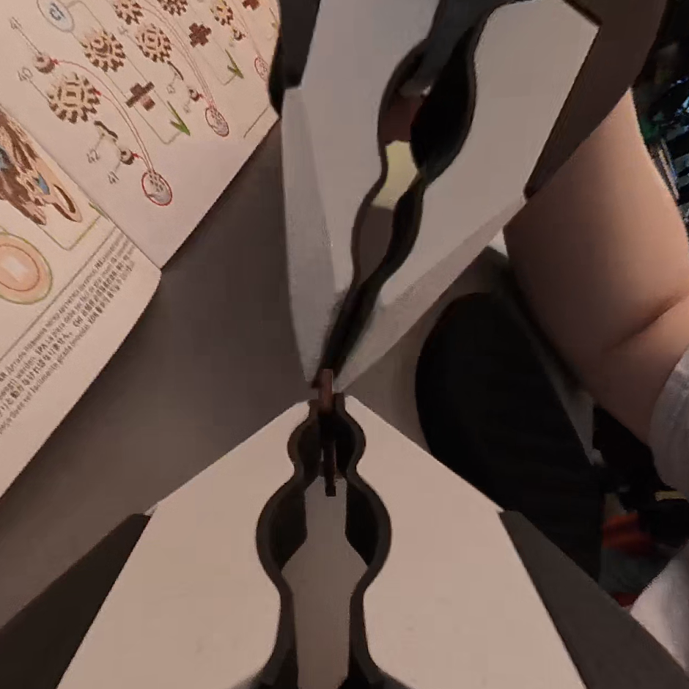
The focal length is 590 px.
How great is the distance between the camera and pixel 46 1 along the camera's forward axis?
17.6 cm

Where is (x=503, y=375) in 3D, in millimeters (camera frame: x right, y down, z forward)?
(80, 20, 301)

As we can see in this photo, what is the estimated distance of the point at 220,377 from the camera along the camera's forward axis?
0.180 metres

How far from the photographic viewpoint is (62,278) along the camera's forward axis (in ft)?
0.438

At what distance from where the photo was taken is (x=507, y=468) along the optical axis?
0.273 m

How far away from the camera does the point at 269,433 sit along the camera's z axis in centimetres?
11.4

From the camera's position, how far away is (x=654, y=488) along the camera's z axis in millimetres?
1657

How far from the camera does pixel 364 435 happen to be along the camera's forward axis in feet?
0.376

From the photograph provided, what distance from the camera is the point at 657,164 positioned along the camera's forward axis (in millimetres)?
3843

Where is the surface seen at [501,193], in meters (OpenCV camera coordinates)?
(0.036, -0.032, 0.146)

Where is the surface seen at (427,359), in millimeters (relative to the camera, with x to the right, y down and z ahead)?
(37, 11, 273)

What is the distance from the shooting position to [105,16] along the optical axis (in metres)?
0.193
